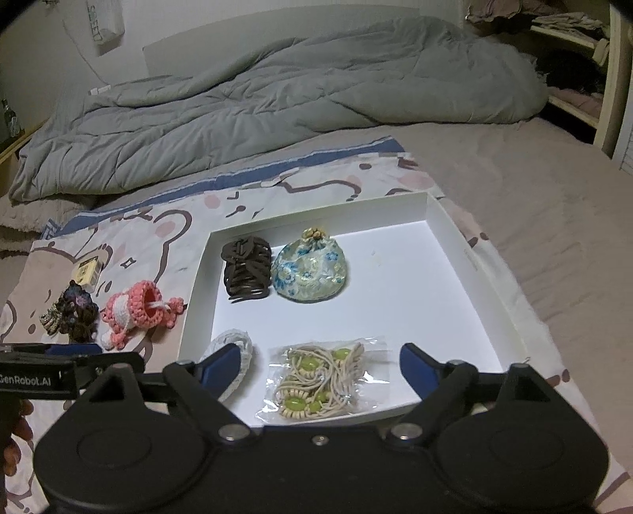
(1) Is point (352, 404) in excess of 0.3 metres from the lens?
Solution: no
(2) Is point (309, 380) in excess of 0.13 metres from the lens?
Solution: yes
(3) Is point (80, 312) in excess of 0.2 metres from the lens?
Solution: yes
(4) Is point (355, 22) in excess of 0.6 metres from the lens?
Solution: yes
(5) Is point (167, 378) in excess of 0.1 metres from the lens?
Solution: no
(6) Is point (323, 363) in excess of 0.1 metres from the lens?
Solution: yes
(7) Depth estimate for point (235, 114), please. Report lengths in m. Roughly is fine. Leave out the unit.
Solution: 0.66
